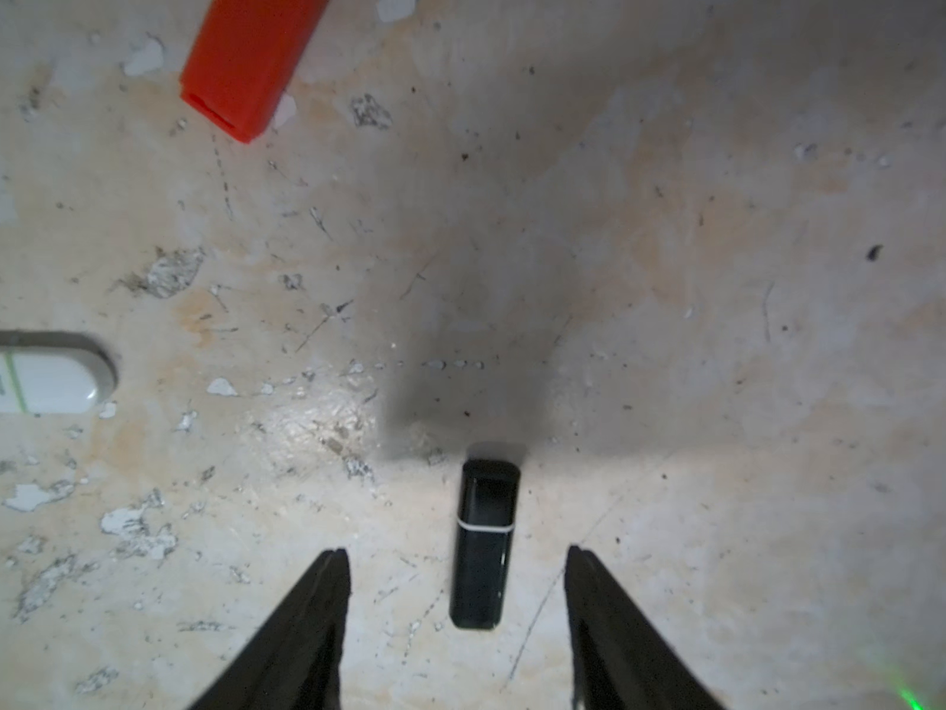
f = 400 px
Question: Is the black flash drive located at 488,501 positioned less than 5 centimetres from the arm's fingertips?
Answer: Yes

